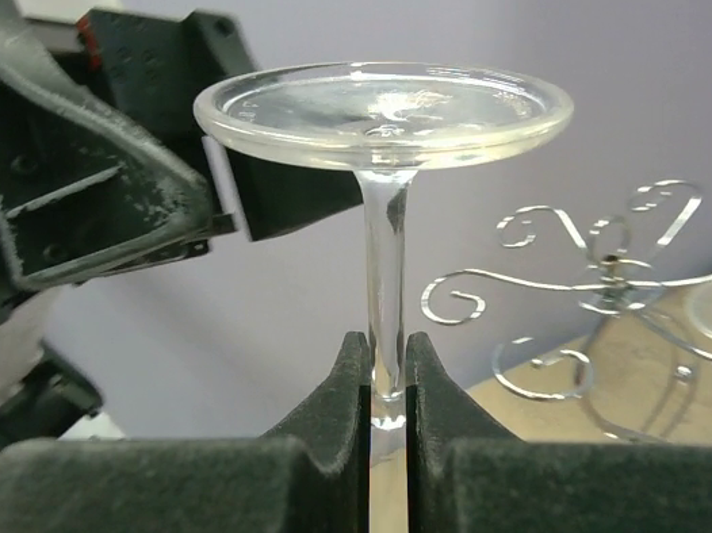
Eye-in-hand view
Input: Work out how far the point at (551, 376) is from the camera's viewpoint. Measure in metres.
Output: 0.724m
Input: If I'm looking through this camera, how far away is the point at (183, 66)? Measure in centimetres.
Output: 23.2cm
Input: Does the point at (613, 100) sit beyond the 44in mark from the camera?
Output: no
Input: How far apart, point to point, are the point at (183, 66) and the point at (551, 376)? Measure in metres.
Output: 0.648m
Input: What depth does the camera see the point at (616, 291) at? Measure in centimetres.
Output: 32.4cm
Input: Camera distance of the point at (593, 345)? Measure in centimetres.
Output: 74.2cm
